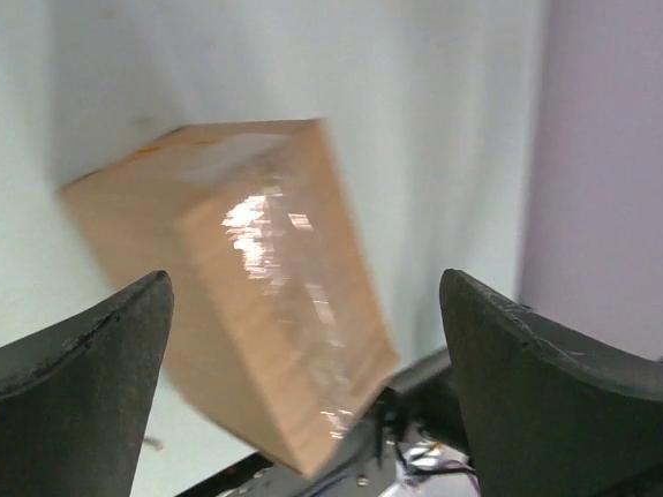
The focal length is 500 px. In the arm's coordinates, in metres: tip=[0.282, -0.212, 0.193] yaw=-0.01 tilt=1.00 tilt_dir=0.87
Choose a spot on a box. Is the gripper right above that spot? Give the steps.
Box: at (217, 209)
Spot straight below the gripper: (175, 241)
Offset right in the picture ≈ 0.015 m
Offset up in the picture ≈ 0.012 m
Picture right, in the arm's axes = (cos(yaw), sin(yaw)) = (cos(-0.01), sin(-0.01)) = (1.000, -0.010)
Picture up, in the arm's axes = (-sin(yaw), cos(yaw)) = (0.010, 1.000)
Move = offset right × picture right + offset up × picture up = 0.015 × (1.000, -0.010) + 0.012 × (0.010, 1.000) = (0.015, 0.012) m
Goal = tip + move = (0.282, -0.212) + (0.015, 0.012) = (0.297, -0.200) m
Length of the move = √(0.015² + 0.012²) = 0.019 m
Lined up (within 0.02 m)? 0.019 < 0.02, so yes
